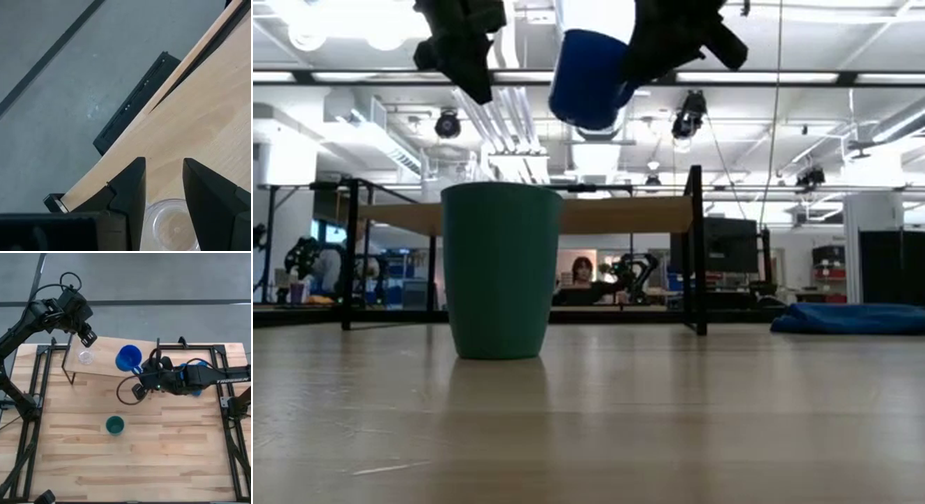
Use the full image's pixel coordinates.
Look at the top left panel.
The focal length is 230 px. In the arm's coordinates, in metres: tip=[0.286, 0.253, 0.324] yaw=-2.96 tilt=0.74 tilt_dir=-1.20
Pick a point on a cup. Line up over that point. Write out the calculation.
Cup: at (171, 223)
Going straight down, the gripper lands at: (178, 197)
Error right in the image: about -0.010 m
Error up in the image: about -0.032 m
Image right, in the arm's axes = (cos(yaw), sin(yaw)) = (cos(-2.96), sin(-2.96)) = (-0.984, -0.181)
Image up, in the arm's axes = (-sin(yaw), cos(yaw)) = (0.181, -0.984)
Move = error right * image right + error up * image up = -0.010 * (-0.984, -0.181) + (-0.032) * (0.181, -0.984) = (0.004, 0.033) m
New position = tip + move = (0.286, 0.253) + (0.004, 0.033) = (0.290, 0.286) m
Length of the move = sqrt(0.004^2 + 0.033^2) = 0.033 m
Lined up before the move (within 0.02 m)? 0.033 >= 0.02, so no
